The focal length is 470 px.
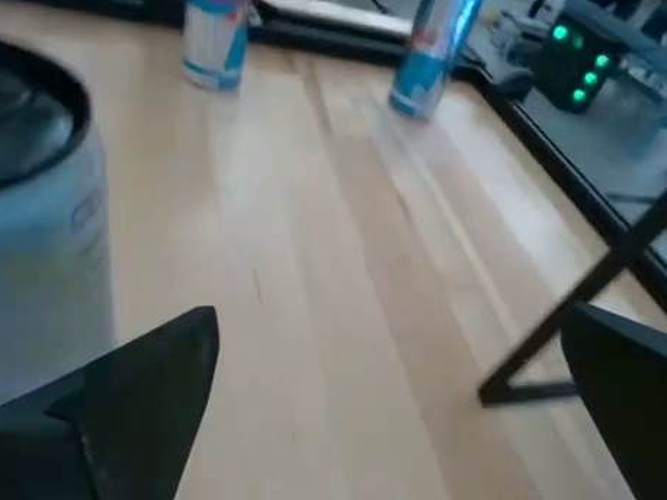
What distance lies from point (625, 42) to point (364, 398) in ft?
11.266

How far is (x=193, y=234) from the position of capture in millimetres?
287

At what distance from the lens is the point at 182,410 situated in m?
0.090

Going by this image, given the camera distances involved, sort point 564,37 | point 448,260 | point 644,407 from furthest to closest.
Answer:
point 564,37, point 448,260, point 644,407

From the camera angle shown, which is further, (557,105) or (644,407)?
(557,105)

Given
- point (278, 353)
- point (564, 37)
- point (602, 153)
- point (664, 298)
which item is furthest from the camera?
point (564, 37)

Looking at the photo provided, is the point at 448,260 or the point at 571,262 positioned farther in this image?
the point at 571,262

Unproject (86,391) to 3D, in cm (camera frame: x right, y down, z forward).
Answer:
(-3.5, 2.0, 6.8)

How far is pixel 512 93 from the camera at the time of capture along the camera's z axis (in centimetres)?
56.5

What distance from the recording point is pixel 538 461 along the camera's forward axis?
24.1 centimetres

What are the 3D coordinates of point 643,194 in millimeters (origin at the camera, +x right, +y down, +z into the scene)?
(1698, -307, 2558)

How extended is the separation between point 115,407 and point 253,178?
0.284 meters

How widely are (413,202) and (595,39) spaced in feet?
10.845

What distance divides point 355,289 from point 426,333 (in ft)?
0.164

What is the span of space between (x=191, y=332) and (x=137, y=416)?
2.1 centimetres

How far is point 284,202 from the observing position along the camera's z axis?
333 millimetres

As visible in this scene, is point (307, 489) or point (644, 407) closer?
point (644, 407)

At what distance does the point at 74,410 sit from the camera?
0.207 ft

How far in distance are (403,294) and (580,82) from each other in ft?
11.084

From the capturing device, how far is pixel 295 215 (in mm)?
326

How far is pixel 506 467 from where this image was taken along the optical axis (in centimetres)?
23.4

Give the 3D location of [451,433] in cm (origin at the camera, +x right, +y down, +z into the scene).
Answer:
(6.0, 9.3, 23.9)

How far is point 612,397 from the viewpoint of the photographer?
8.8 cm
